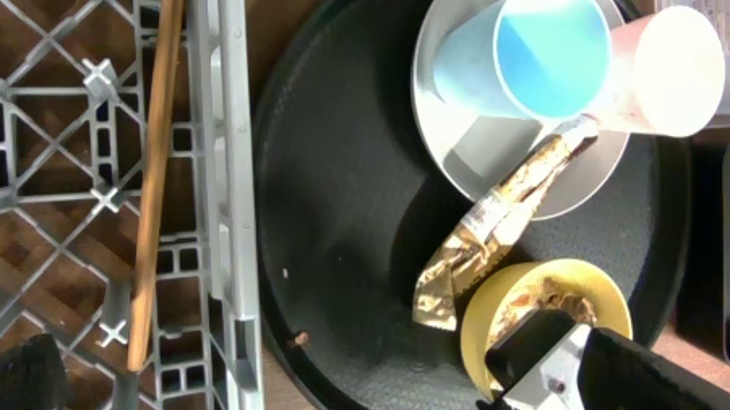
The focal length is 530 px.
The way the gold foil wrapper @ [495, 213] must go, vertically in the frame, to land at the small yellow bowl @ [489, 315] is down.
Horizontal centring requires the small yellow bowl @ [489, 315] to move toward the left.
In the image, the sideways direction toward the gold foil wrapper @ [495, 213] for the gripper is right.
